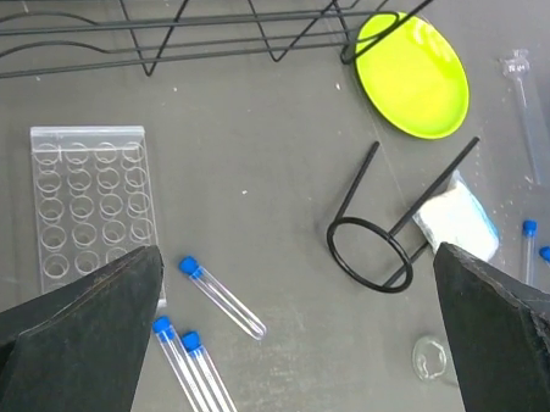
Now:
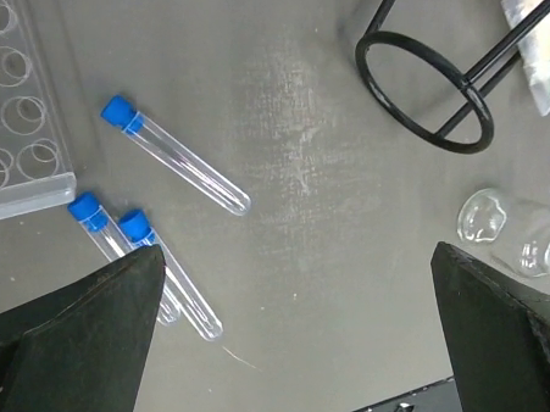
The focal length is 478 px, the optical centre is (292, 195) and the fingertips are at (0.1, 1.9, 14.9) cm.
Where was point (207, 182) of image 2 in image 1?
[239, 314]
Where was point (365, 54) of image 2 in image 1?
[332, 236]
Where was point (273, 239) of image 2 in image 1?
[281, 363]
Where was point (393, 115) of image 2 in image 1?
[354, 277]
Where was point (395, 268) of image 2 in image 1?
[371, 395]
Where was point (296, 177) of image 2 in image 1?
[295, 318]
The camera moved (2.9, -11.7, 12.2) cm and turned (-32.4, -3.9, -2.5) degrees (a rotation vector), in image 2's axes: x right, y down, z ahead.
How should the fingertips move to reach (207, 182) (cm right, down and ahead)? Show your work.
Match in image 1: (239, 314)
Lens distortion: small
Corrected for the turn = (239, 314) rotated by (32.4, 3.9, 2.5) degrees = (273, 34)
Shift in y = 34 - 182 = -148 px
Pixels from centre = 34 - 195 = -161 px
Depth = (focal length * move down - pixels from centre * move ahead) / shift = (478 * (-11.7) - (-161) * 12.2) / (-148) = (-5592.6 - (-1964.2)) / (-148) = -3628.4 / (-148) = 24.5 cm
Right of the camera = (x - centre x) * depth / focal length = (207 - 292) * 24.5 / 478 = -4.4 cm
Down from the camera = (y - centre y) * depth / focal length = (182 - 195) * 24.5 / 478 = -0.7 cm
Offset = (right, down, depth) - fingertips = (-4.4, -0.7, 24.5) - (0.1, 1.9, 14.9) = (-4.5, -2.6, 9.6) cm
Is that point where the fingertips would close? no
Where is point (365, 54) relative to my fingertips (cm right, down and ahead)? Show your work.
Match in image 1: (332, 236)
Lens distortion: small
Corrected for the turn = (332, 236) rotated by (32.4, 3.9, 2.5) degrees = (377, -52)
Shift in y = -52 - 54 = -106 px
Pixels from centre = -52 - 195 = -247 px
Depth = (focal length * move down - pixels from centre * move ahead) / shift = (478 * (-11.7) - (-247) * 12.2) / (-106) = (-5592.6 - (-3013.4)) / (-106) = -2579.2 / (-106) = 24.3 cm
Right of the camera = (x - centre x) * depth / focal length = (365 - 292) * 24.3 / 478 = 3.7 cm
Down from the camera = (y - centre y) * depth / focal length = (54 - 195) * 24.3 / 478 = -7.2 cm
Offset = (right, down, depth) - fingertips = (3.7, -7.2, 24.3) - (0.1, 1.9, 14.9) = (3.6, -9.1, 9.4) cm
Is that point where the fingertips would close? no
